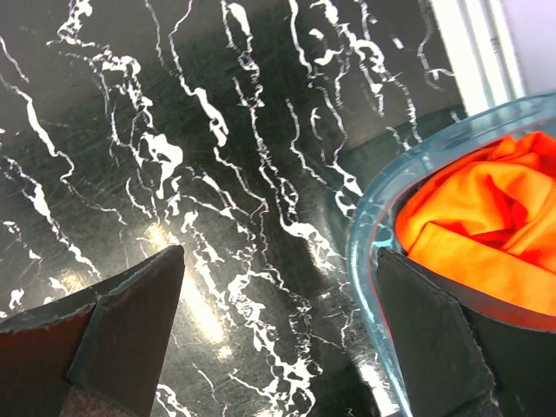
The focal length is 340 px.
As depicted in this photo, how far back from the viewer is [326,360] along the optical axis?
351 millimetres

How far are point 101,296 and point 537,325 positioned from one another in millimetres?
102

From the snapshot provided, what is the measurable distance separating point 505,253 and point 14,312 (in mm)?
455

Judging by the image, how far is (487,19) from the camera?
0.281 meters

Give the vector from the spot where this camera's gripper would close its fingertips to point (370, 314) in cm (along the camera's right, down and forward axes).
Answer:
(6.6, 5.4, 9.6)

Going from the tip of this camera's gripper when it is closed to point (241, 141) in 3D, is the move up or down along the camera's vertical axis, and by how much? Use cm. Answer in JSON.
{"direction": "up", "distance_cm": 8.2}

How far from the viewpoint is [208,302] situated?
13.14 inches

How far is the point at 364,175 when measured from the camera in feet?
1.014

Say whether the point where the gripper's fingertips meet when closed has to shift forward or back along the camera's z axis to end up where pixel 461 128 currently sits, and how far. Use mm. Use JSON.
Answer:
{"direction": "forward", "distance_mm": 73}

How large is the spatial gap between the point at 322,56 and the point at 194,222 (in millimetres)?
185

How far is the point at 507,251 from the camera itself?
0.277 meters

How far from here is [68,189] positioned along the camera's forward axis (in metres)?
0.306

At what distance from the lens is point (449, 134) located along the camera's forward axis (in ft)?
0.739

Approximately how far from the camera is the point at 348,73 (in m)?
0.289

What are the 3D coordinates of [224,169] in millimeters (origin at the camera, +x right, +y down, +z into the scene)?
(-51, -38, 305)

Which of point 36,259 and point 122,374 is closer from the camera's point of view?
point 122,374

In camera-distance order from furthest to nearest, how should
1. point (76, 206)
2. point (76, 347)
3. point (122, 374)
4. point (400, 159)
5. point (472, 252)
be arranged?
point (76, 206) > point (472, 252) > point (400, 159) > point (122, 374) > point (76, 347)

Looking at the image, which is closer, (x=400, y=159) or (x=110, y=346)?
(x=110, y=346)

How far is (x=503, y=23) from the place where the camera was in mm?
281

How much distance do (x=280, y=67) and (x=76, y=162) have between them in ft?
0.652

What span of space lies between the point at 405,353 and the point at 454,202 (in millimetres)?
200

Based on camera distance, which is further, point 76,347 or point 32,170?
point 32,170

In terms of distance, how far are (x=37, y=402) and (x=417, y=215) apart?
0.283 meters

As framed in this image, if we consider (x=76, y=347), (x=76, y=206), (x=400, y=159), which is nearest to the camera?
(x=76, y=347)

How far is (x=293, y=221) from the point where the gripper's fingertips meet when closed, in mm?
169

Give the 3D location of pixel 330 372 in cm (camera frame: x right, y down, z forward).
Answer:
(5.1, 16.8, 35.4)

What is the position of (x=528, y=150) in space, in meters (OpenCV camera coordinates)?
(0.201, -0.050, 0.274)
